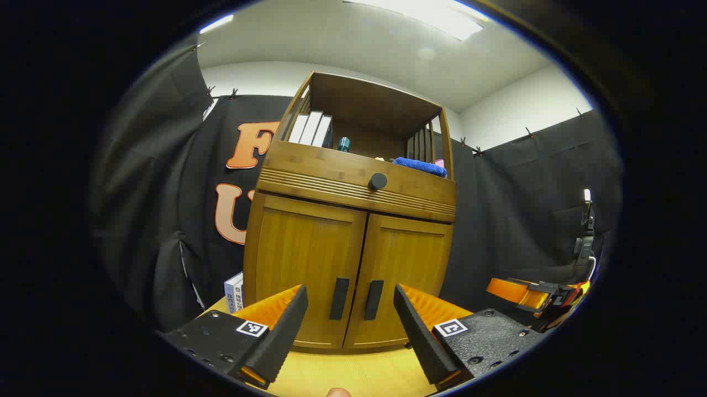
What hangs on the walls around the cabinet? Dark fabric curtains hang around the cabinet.
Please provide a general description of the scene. A wooden cabinet with two closed doors, a drawer and an open upper compartment stands in front of dark curtains. White book-like items, a small teal object and a rolled blue item are visible in the upper compartment. The black and orange jaws of a gripper extend into view from below, and another orange and black device appears at the right.
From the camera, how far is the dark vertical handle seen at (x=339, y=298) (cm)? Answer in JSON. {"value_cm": 34.6}
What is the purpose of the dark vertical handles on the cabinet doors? They are normally used for pulling the doors open and pushing them closed.
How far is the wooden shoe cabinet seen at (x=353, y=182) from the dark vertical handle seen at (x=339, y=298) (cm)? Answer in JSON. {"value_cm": 31.4}
